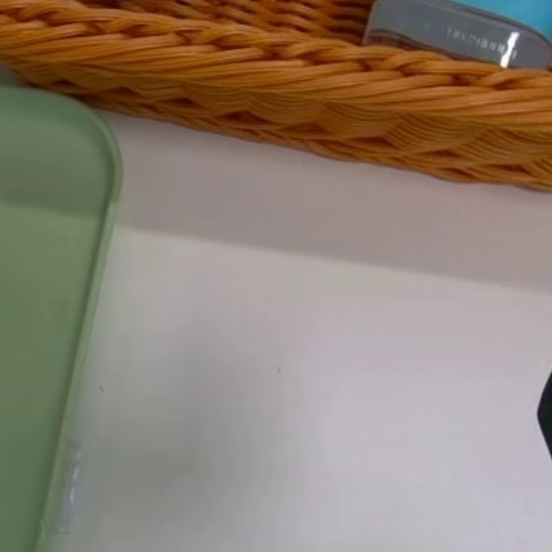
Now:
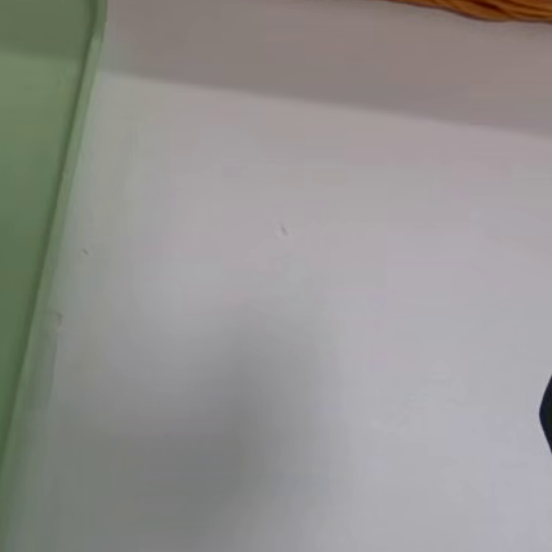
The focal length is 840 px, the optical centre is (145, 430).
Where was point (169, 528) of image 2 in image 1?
out of view
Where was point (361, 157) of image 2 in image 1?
[348, 307]
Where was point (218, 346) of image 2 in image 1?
[220, 478]
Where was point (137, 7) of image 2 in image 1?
[149, 171]
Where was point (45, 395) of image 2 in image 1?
[65, 521]
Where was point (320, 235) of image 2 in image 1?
[311, 377]
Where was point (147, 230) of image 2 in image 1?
[157, 371]
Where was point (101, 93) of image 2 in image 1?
[116, 246]
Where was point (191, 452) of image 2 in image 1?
out of view
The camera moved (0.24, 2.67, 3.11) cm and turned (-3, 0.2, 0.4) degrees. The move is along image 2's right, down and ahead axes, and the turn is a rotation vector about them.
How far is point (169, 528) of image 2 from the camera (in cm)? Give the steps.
Same point in image 1: out of view, so can't triangulate
Estimated depth ≈ 24.5 cm
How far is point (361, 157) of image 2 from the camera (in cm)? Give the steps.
Same point in image 1: (348, 307)
Lens distortion: small
Corrected for the turn = (348, 307) rotated by (3, -0.2, -0.4) degrees = (346, 260)
Disparity in y = 260 - 157 = 103 px
Pixels from centre = 260 - 430 = -170 px
Depth = (focal length × move down - pixels from centre × move ahead) / disparity = (840 × 2.67 - (-170) × 3.11) / 103 = (2242.8 - (-528.7)) / 103 = 2771.5 / 103 = 26.9 cm
